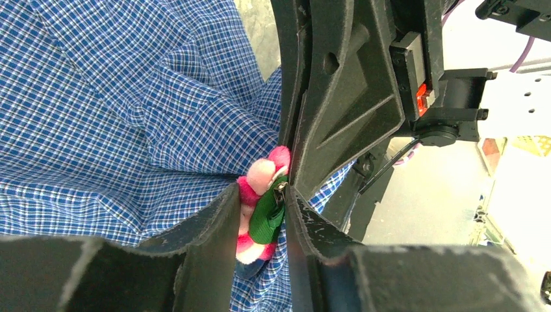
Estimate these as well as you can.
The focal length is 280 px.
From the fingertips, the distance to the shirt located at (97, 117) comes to 17.5 cm.
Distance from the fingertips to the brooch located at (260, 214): 1.3 cm.
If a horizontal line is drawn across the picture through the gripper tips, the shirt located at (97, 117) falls above it.
